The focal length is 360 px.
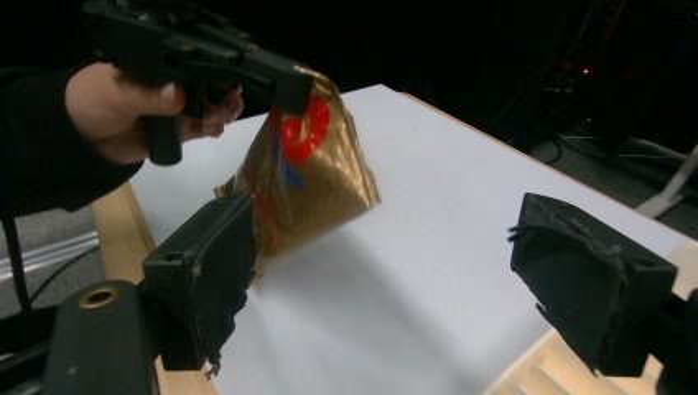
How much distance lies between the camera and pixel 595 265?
0.070 metres

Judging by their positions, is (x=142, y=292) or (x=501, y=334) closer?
(x=142, y=292)

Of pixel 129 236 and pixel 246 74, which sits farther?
pixel 129 236

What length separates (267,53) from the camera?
203mm

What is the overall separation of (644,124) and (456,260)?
197.1 centimetres

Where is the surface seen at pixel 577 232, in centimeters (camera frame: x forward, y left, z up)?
(7.5, -4.8, -0.8)

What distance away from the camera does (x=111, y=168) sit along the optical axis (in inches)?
10.43

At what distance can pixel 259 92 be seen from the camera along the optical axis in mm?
199

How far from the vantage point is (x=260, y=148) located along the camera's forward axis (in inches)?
9.66

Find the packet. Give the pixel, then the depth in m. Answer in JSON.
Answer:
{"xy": [308, 176], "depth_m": 0.202}

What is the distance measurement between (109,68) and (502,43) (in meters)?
1.525

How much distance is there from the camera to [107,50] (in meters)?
0.193

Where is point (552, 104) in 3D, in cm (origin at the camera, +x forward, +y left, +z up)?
(170.7, -97.8, 44.4)

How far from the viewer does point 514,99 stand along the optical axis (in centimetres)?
151.4

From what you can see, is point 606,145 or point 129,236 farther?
point 606,145

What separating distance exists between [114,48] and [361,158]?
0.147 metres

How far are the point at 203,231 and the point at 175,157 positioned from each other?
22.6 centimetres

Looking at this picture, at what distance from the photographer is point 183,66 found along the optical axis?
19.0 centimetres
